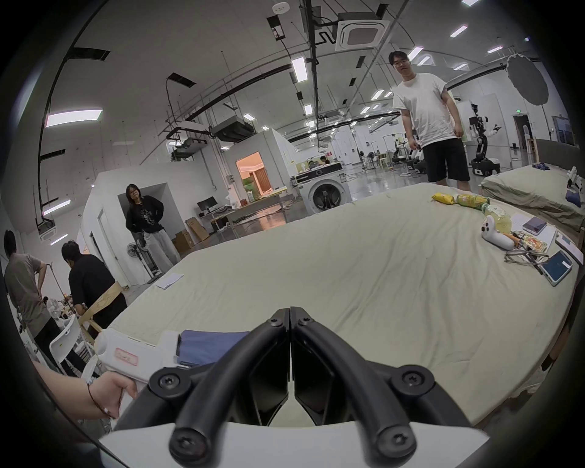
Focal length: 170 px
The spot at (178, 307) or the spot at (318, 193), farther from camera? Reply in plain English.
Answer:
Ranking the spot at (178, 307) and the spot at (318, 193) by depth, the farther comes out as the spot at (318, 193).
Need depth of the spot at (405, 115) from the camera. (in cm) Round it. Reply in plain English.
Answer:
The estimated depth of the spot at (405, 115) from the camera is 114cm.
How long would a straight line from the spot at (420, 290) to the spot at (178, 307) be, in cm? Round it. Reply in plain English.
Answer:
A string stretched from the spot at (420, 290) to the spot at (178, 307) would measure 78cm.
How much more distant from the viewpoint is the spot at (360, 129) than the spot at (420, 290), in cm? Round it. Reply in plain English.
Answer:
Taking the spot at (420, 290) as the reference, the spot at (360, 129) is farther away by 667cm.
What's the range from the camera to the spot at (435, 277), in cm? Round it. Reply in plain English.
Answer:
Along the camera's viewing axis, the spot at (435, 277) is 29cm out.
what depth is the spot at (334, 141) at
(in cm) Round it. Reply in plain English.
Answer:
Looking through the camera, the spot at (334, 141) is about 738cm away.
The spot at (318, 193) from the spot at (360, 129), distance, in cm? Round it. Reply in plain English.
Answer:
Measured point to point, the spot at (318, 193) and the spot at (360, 129) are 723cm apart.
